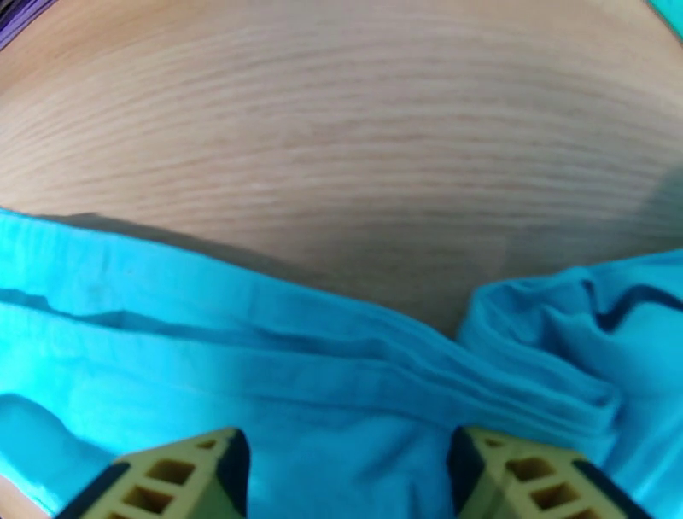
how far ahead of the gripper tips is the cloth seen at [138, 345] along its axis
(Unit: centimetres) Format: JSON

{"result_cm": 2.1}

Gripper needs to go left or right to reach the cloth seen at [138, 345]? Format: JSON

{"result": "left"}

